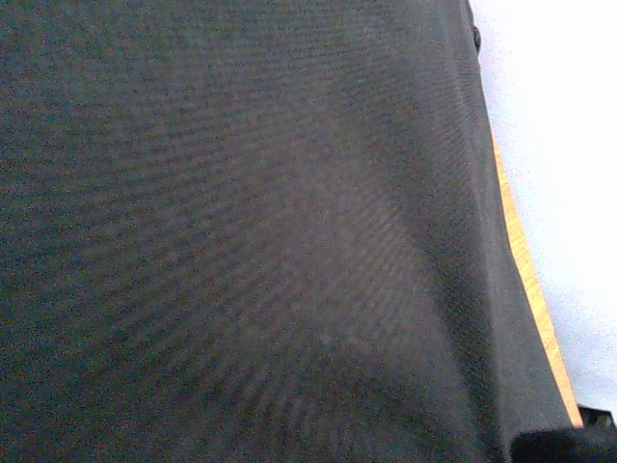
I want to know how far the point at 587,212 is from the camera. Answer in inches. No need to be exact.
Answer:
About 18 inches.
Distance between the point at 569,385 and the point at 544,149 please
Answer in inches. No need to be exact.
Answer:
About 11 inches.
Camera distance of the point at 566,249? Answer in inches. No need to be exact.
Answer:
About 18 inches.
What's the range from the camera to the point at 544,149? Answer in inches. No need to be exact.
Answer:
About 18 inches.
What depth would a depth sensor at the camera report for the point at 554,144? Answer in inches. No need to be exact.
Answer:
About 18 inches.
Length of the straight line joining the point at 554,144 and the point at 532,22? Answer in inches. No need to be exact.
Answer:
About 6 inches.
